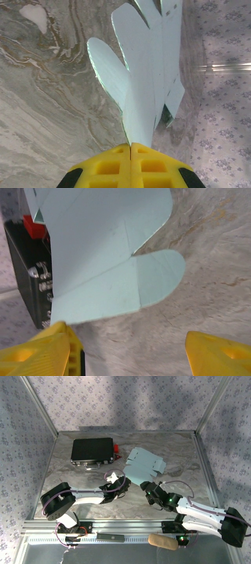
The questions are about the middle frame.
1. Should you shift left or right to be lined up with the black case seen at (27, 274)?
left
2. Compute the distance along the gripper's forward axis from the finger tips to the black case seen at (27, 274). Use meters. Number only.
0.247
